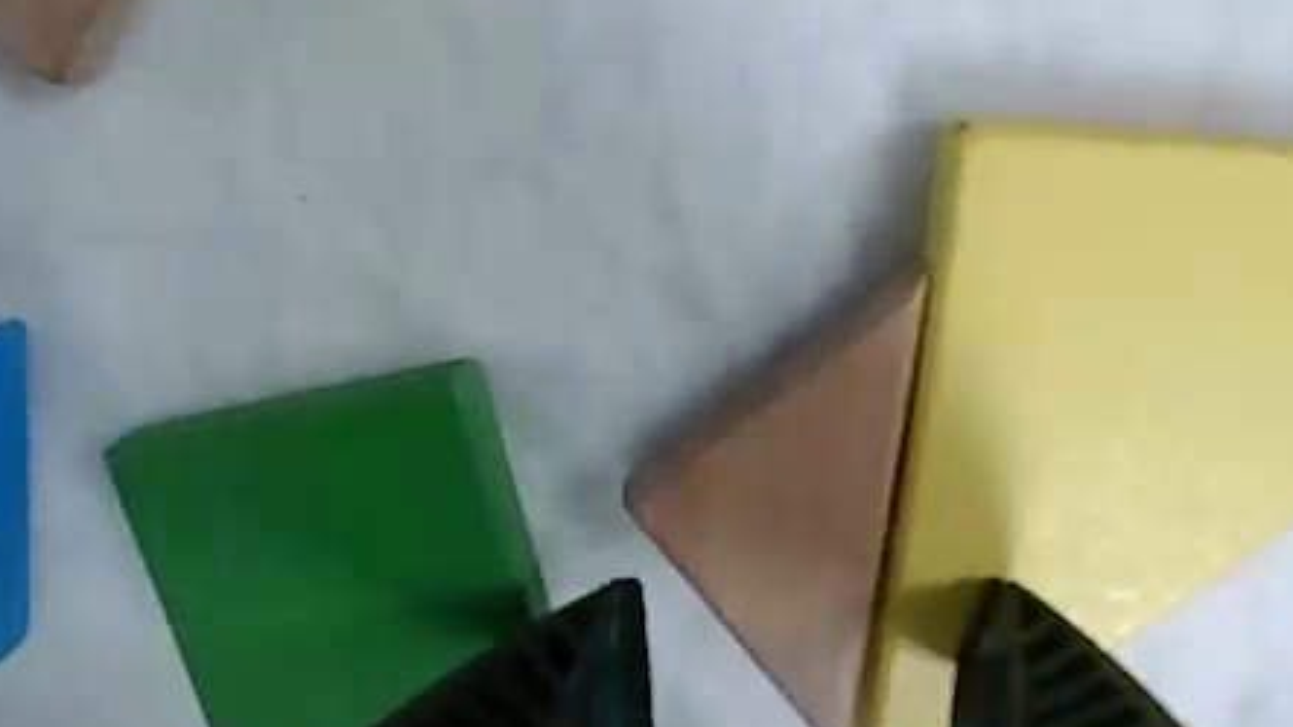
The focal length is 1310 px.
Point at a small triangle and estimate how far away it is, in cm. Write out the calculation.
Location: (795, 529)
Edge pixels: (638, 469), (891, 510)
Size in the image = √((891 − 638)² + (510 − 469)²) = 256 px
Real size ≈ 2.4 cm
Depth = focal length × real size / size in the image = 1310 × 2.4 / 256 = 12.3 cm
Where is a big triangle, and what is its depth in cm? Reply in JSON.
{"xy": [1236, 351], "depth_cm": 11.5}
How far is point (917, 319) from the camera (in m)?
0.116
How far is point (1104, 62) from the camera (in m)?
0.115
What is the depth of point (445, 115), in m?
0.116
